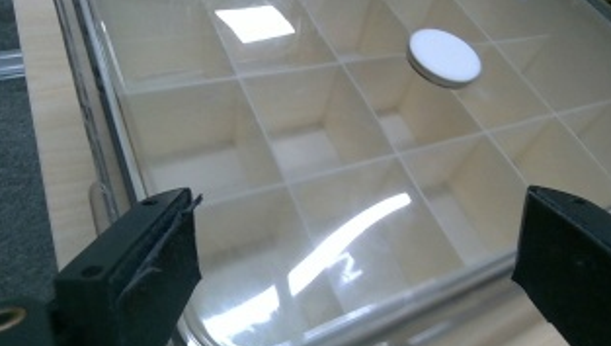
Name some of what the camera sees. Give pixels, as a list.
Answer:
- clear lid (371, 145)

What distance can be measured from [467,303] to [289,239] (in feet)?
0.26

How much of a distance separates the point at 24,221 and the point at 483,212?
883 mm

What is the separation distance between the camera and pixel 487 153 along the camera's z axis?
0.22 meters

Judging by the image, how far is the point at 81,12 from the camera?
16.9 centimetres

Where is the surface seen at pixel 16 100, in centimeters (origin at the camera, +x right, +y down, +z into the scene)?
(-65.9, -16.5, 97.7)

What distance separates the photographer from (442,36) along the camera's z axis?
200 mm

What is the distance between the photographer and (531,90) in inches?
9.87

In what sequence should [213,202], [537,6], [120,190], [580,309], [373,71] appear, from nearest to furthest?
[580,309] → [120,190] → [213,202] → [373,71] → [537,6]

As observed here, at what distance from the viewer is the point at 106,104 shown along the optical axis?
0.14 m

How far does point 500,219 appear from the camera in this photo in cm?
22.6

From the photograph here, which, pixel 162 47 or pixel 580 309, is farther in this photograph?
pixel 162 47

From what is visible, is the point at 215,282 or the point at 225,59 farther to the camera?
the point at 225,59

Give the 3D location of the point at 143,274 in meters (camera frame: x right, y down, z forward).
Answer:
(-0.027, 0.017, 0.071)

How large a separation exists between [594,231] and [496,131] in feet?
0.54

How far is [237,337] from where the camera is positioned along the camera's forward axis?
0.594ft

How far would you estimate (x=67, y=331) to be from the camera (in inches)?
2.50
